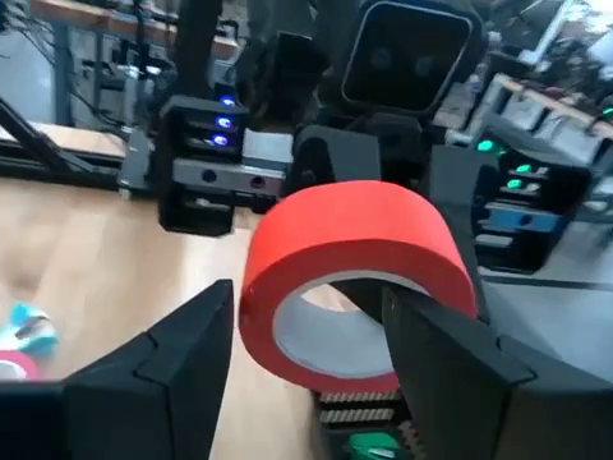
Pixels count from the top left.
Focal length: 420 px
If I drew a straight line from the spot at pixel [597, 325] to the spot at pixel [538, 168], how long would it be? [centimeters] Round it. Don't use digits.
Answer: two hundred seventy-eight centimetres
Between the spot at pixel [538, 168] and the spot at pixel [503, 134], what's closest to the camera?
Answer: the spot at pixel [538, 168]
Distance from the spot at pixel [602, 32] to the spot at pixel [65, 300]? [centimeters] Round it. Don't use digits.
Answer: four hundred forty-nine centimetres
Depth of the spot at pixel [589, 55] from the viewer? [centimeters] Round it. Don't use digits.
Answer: three hundred sixty-two centimetres
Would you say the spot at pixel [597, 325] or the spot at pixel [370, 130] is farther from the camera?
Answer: the spot at pixel [597, 325]
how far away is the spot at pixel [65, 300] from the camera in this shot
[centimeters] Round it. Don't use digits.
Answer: thirty-nine centimetres
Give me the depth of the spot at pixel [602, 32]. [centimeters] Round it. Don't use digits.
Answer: three hundred fifty-eight centimetres
